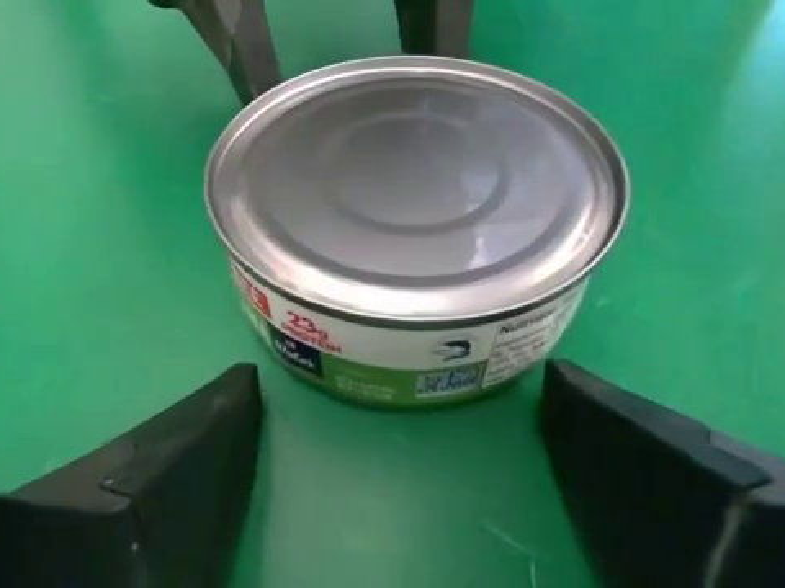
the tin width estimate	74 mm
